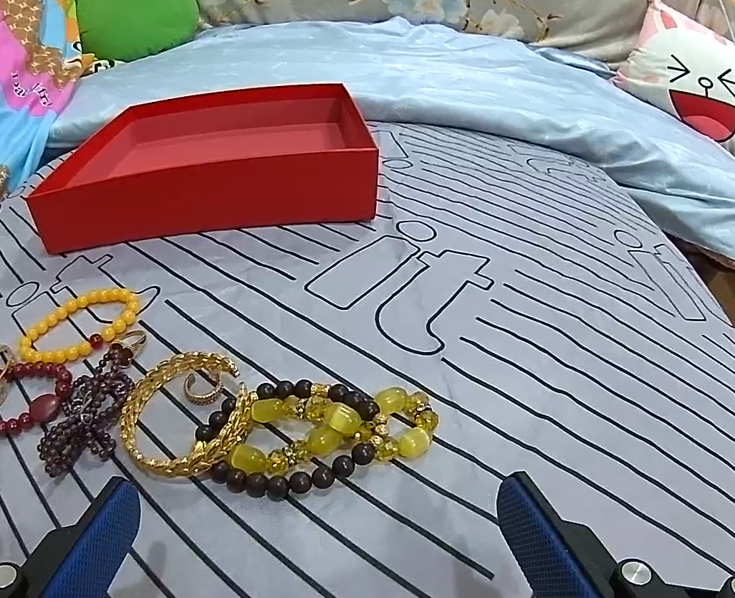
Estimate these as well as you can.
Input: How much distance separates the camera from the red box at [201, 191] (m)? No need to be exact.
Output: 0.26
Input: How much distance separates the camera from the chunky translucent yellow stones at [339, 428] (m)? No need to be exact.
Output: 0.16
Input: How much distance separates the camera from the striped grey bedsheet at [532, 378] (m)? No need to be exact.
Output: 0.19
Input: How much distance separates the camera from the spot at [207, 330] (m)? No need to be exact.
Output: 0.21
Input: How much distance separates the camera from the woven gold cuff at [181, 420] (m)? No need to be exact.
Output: 0.17
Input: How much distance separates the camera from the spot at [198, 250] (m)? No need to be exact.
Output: 0.26
